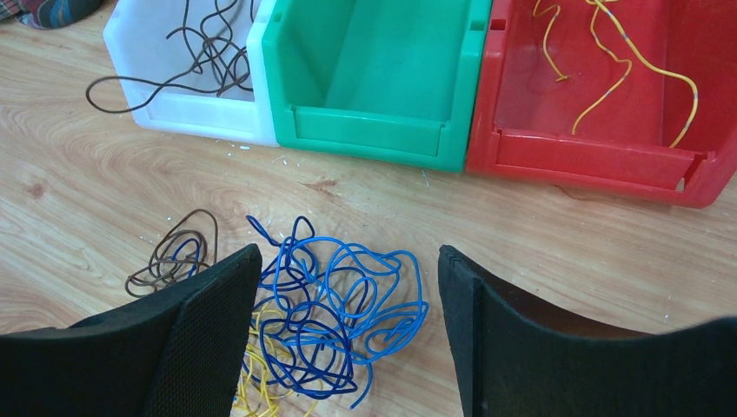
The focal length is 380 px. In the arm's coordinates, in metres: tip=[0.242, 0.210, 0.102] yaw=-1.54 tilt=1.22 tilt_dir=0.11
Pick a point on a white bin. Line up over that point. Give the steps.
White bin: at (231, 116)
Where the gripper would land: (387, 286)
Error right in the image ≈ -0.096 m
Error up in the image ≈ 0.108 m
Image right, in the arm's axes = (cos(yaw), sin(yaw)) = (cos(-1.54), sin(-1.54)) = (0.031, -1.000)
Image up, in the arm's axes = (-sin(yaw), cos(yaw)) = (1.000, 0.031)
Move = error right × image right + error up × image up = -0.096 × (0.031, -1.000) + 0.108 × (1.000, 0.031) = (0.105, 0.099) m
Target = tip + move = (0.242, 0.210) + (0.105, 0.099) = (0.347, 0.309) m
Distance to move = √(0.105² + 0.099²) = 0.144 m
Lined up before moving (within 0.02 m)? 0.144 ≥ 0.02, so no
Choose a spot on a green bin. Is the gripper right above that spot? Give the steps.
Green bin: at (372, 61)
Where the gripper would land: (387, 286)
Error right in the image ≈ -0.007 m
Error up in the image ≈ 0.167 m
Image right, in the arm's axes = (cos(yaw), sin(yaw)) = (cos(-1.54), sin(-1.54)) = (0.031, -1.000)
Image up, in the arm's axes = (-sin(yaw), cos(yaw)) = (1.000, 0.031)
Move = error right × image right + error up × image up = -0.007 × (0.031, -1.000) + 0.167 × (1.000, 0.031) = (0.167, 0.012) m
Target = tip + move = (0.242, 0.210) + (0.167, 0.012) = (0.409, 0.222) m
Distance to move = √(0.167² + 0.012²) = 0.167 m
Lined up (within 0.02 m)? 0.167 ≥ 0.02, so no
